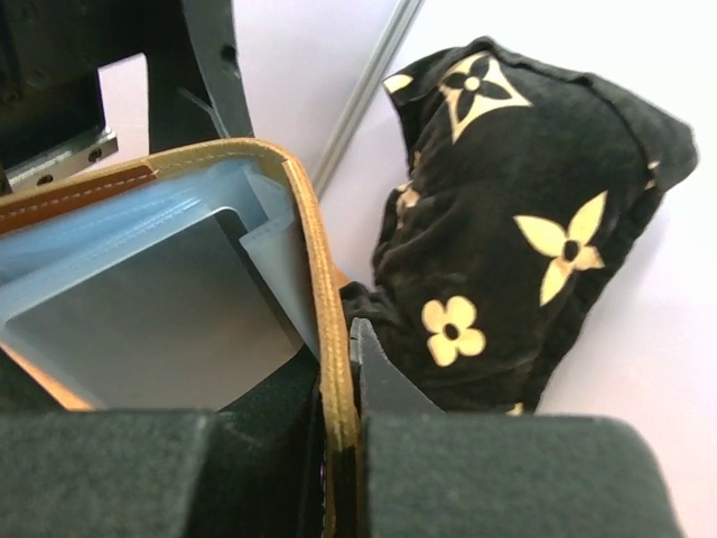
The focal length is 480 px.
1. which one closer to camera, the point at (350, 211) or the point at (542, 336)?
The point at (542, 336)
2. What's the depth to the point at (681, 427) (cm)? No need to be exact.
Approx. 76 centimeters
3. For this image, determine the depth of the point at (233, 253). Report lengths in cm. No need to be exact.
Approx. 11 centimeters
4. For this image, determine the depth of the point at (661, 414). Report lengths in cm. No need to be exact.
Approx. 78 centimeters
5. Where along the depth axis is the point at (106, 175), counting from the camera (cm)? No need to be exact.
Approx. 11 centimeters
